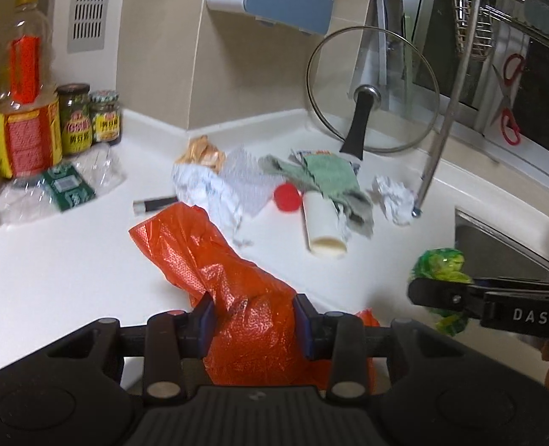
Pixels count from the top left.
[request] i need the depth for the surface at (140, 282)
[A] 28.4 cm
[B] 61.6 cm
[reply] [A]
[request] Along the camera's depth axis, how much farther is the white tube located at (322, 231) than the white counter located at (32, 276)?
[A] 12.8 cm
[B] 27.7 cm
[reply] [A]
[request] depth of the metal rack leg located at (429, 166)
[A] 30.7 cm
[B] 48.9 cm
[reply] [B]
[request] Length of the straight line joining the sink located at (509, 251) and the plastic bottle located at (53, 194)?
[A] 89.7 cm
[B] 53.6 cm
[reply] [A]
[request] Distance of the sink located at (509, 251) from the lens?
[A] 19.4 cm
[B] 11.1 cm
[C] 33.9 cm
[D] 59.2 cm
[reply] [D]
[request] Give an estimate of the distance between the metal rack leg located at (429, 166) and the orange plastic bag located at (231, 289).
[A] 89.8 cm
[B] 46.6 cm
[reply] [B]
[request] Let me check the distance from the green cloth located at (328, 176) to the white tube located at (322, 231).
[A] 4.3 cm
[B] 7.1 cm
[C] 11.7 cm
[reply] [C]
